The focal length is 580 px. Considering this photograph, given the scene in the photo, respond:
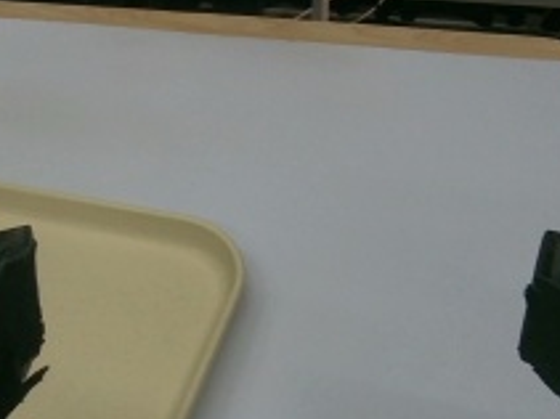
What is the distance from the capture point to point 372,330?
205 millimetres

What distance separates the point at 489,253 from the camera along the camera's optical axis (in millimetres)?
239

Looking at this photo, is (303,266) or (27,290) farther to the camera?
(303,266)

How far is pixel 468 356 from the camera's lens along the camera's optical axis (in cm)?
19.8

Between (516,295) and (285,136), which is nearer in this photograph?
(516,295)

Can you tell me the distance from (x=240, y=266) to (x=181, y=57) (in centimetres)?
22.7

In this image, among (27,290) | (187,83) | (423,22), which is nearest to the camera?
(27,290)

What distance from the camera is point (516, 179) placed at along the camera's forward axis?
0.280 m

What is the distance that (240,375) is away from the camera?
18.9cm

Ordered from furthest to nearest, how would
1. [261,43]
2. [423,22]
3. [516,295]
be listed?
[423,22], [261,43], [516,295]

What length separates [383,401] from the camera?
0.600ft

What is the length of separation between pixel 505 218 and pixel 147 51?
267mm

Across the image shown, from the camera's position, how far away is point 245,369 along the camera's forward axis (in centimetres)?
19.1

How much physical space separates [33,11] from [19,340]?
523mm

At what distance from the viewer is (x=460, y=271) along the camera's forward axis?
0.230 metres

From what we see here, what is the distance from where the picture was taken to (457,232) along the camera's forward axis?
249 mm

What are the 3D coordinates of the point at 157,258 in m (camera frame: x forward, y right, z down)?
(0.229, -0.049, 0.020)

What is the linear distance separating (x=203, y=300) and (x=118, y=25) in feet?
1.162

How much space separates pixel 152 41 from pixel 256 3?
4.777ft

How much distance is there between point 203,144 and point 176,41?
150 mm

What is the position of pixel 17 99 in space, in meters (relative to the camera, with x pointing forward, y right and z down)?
(0.346, -0.164, -0.069)

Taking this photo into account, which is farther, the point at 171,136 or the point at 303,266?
the point at 171,136

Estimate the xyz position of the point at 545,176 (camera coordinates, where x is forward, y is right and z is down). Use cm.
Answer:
(28.1, 12.2, -1.5)
